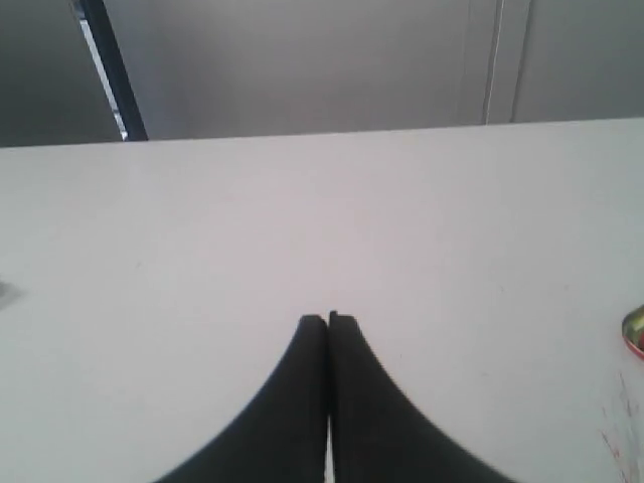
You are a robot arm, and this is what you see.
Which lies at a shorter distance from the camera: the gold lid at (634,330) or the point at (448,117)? the gold lid at (634,330)
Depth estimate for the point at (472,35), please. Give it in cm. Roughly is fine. 91 centimeters
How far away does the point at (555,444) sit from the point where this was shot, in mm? 332 millimeters
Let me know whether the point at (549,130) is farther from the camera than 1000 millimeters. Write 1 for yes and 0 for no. 0
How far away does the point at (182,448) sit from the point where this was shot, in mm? 350 millimeters
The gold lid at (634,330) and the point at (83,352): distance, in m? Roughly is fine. 0.45 meters
